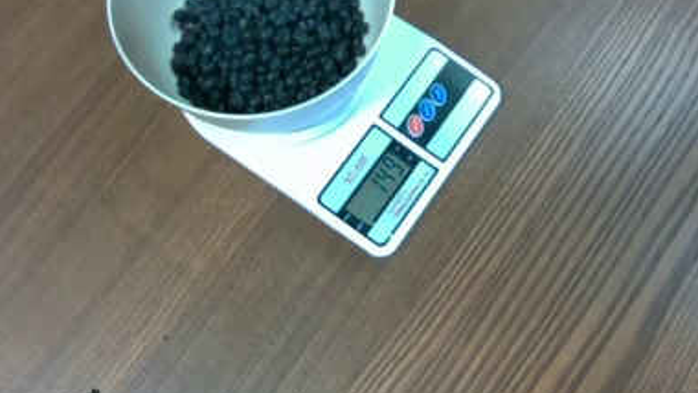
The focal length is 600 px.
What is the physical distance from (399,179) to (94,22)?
0.268 metres

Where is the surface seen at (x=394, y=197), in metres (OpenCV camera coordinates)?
(0.031, 0.001, 0.402)

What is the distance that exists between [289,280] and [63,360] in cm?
15.7

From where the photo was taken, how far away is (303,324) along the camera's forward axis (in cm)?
40.0

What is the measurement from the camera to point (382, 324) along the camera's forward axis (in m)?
0.397

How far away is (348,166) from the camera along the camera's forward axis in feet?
1.331

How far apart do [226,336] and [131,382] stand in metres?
0.068

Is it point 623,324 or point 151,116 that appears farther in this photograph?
point 151,116

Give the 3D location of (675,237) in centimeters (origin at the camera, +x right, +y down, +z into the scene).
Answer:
(23.0, 2.9, 40.0)

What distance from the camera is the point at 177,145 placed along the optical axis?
1.455ft

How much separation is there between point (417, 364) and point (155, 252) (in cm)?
19.5

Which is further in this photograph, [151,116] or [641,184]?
[151,116]

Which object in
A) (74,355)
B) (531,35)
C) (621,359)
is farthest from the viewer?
(531,35)

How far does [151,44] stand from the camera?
0.392 meters

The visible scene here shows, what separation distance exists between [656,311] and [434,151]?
0.187 meters

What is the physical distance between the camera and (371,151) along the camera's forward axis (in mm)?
408

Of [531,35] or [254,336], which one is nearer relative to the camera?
[254,336]

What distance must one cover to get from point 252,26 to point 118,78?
5.14 inches

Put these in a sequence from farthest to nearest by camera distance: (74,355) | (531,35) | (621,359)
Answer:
1. (531,35)
2. (74,355)
3. (621,359)

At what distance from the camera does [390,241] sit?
39.5 centimetres

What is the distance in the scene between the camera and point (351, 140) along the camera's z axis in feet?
1.347

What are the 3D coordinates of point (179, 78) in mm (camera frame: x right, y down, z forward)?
(-109, -76, 399)

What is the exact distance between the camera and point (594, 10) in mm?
454
